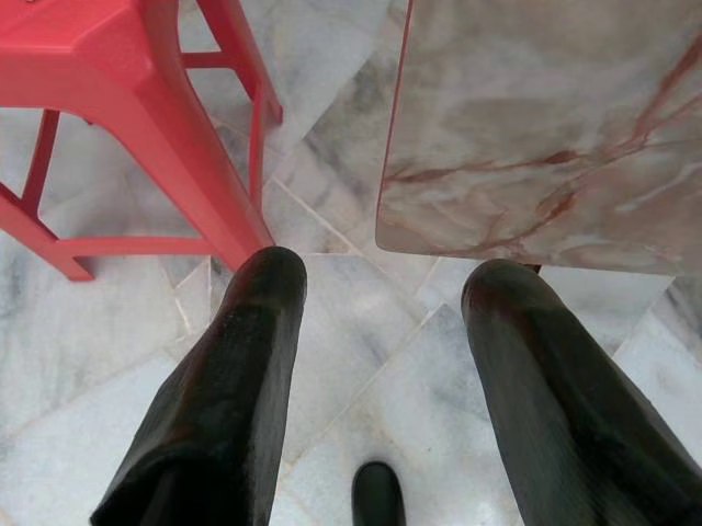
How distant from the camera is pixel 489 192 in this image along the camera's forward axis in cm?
34.4

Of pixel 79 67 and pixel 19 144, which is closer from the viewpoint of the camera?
pixel 79 67

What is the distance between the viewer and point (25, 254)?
28.68 inches

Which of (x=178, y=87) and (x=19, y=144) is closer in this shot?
(x=178, y=87)

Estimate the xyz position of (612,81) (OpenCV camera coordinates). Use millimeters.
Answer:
(135, -96, 229)

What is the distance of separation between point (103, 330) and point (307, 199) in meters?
0.383

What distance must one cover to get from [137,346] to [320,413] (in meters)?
0.300

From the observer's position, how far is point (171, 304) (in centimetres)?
70.3

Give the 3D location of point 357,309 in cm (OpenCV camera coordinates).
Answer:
(0.6, 7.0, 70.2)

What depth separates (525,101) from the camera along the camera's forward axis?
248 millimetres

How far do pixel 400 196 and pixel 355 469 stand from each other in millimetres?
439

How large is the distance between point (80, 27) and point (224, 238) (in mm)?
294

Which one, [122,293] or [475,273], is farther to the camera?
[122,293]

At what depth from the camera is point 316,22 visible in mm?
886

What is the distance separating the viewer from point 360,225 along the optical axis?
0.747 m

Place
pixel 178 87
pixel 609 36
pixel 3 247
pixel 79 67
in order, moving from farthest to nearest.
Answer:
pixel 3 247 > pixel 178 87 > pixel 79 67 > pixel 609 36

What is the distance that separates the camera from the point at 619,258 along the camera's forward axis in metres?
0.437

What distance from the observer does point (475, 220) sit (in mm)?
390

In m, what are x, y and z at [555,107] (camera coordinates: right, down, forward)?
(0.115, -0.090, 0.251)

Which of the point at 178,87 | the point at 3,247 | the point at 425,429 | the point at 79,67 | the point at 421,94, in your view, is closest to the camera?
the point at 421,94

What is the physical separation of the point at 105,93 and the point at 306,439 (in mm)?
507

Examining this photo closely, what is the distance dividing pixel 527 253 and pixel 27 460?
727 mm

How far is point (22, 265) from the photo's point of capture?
2.371 feet
